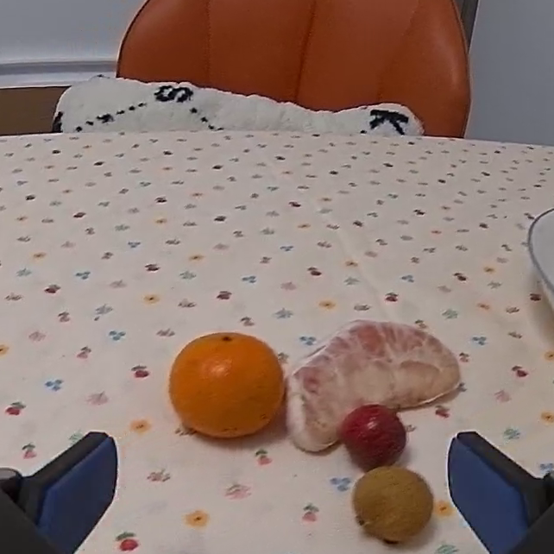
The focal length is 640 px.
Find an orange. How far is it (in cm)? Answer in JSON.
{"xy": [225, 383], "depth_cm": 22.9}
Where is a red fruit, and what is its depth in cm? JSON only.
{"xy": [374, 437], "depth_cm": 22.8}
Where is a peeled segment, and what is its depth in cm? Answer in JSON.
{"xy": [372, 379], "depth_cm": 26.2}
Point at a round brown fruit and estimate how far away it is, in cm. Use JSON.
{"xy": [392, 504], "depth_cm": 19.9}
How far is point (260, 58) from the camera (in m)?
0.86
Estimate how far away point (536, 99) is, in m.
1.51
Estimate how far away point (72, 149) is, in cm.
47.9
